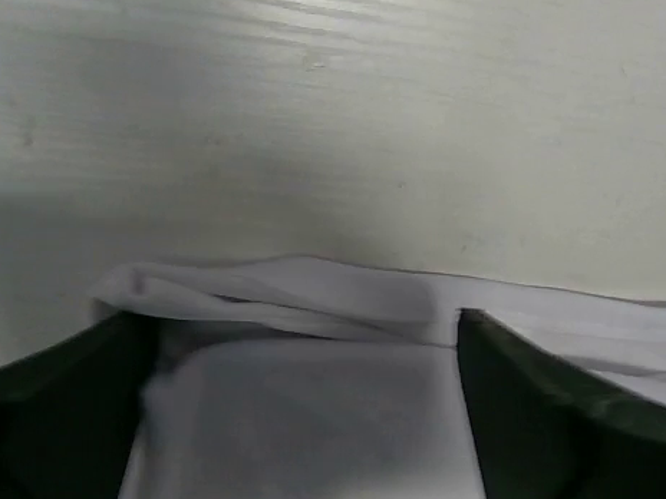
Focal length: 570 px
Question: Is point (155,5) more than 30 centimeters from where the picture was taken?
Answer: No.

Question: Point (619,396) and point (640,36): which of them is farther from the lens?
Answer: point (640,36)

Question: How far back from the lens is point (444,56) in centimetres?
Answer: 14.4

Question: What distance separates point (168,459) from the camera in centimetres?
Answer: 16.2

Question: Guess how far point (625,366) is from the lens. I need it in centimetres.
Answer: 19.9

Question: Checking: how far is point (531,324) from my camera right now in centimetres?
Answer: 18.1

